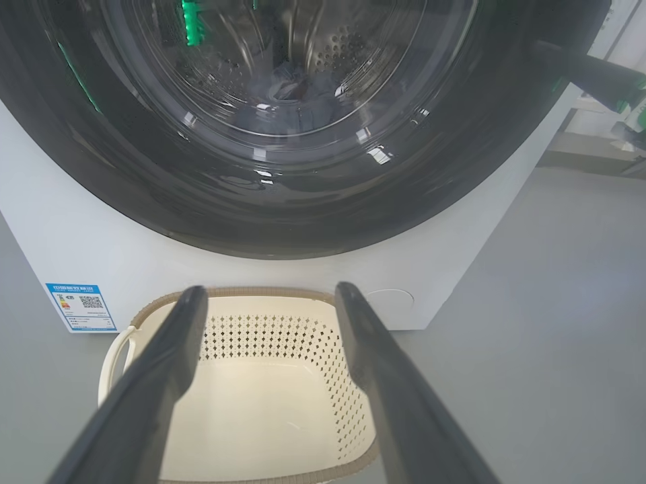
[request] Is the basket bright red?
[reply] No, it's cream with a brownish rim.
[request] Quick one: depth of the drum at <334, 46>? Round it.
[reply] About 0.29 m from the camera.
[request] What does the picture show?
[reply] Two dark gripper fingers reach over a cream basket on a grey floor, in front of a white front-loading washing machine.
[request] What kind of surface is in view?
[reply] A plain grey floor
